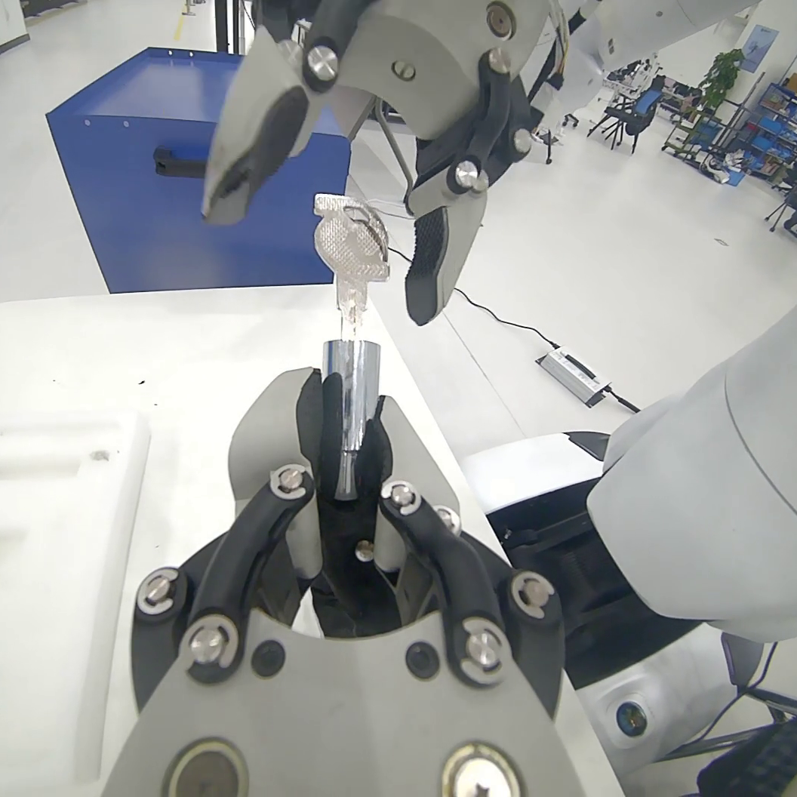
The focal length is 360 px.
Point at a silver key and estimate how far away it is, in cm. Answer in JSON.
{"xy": [352, 249], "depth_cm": 12.9}
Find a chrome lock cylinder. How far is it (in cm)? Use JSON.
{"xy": [352, 392], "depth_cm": 11.6}
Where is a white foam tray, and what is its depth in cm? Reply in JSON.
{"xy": [0, 527], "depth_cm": 29.0}
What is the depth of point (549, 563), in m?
0.72
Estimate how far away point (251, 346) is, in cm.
51.7
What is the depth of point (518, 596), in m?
0.07
